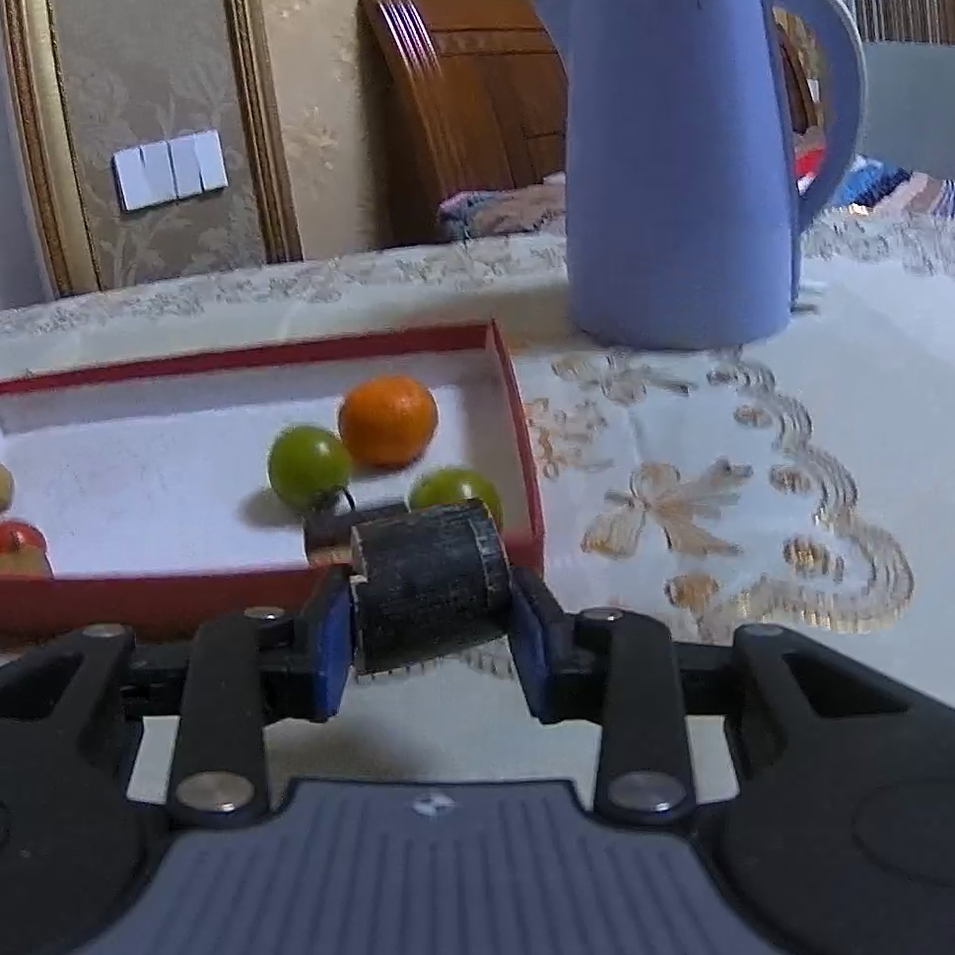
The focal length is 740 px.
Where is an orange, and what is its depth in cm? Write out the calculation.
Pixel: (388, 415)
Endpoints: (338, 422), (437, 422)
Size in the image = 437 - 338 = 99 px
True size ≈ 4.2 cm
Depth = focal length · true size / size in the image = 740 · 4.2 / 99 = 31.4 cm
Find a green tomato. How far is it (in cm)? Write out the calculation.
Pixel: (311, 468)
Endpoints: (272, 489), (340, 440)
Size in the image = √((340 - 272)² + (489 - 440)²) = 84 px
True size ≈ 3.4 cm
Depth = focal length · true size / size in the image = 740 · 3.4 / 84 = 30.0 cm
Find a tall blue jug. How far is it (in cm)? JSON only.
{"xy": [689, 220], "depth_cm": 38.7}
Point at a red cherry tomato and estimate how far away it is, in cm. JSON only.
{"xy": [10, 535], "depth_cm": 26.3}
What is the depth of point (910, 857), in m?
0.041
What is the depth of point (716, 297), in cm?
39.7
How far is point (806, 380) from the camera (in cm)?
35.2
